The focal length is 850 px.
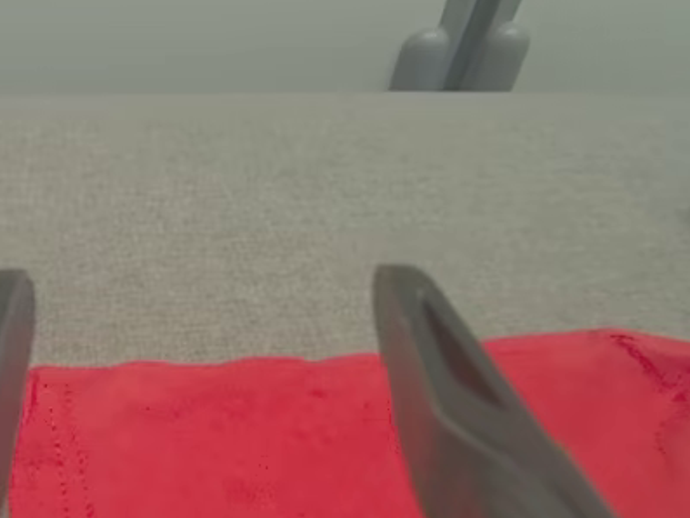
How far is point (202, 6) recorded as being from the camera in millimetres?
603

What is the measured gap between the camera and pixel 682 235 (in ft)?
1.113

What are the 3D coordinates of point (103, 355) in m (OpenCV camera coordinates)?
(-0.068, 0.027, 0.234)

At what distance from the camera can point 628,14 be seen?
75.2 centimetres

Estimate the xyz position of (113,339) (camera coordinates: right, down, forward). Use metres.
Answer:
(-0.066, 0.024, 0.240)

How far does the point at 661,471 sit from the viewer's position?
9.56 inches

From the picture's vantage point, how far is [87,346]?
0.236 meters

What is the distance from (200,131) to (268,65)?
0.341 m

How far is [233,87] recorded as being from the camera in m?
0.661

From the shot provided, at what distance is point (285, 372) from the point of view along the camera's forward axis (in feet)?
0.769

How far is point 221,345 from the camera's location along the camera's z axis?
246 millimetres

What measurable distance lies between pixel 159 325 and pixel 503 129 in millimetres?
195

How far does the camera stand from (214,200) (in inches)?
11.69

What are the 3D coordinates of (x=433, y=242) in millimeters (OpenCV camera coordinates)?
(30, -6, 304)

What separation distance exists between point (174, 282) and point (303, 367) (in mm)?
53

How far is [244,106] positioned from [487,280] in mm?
130
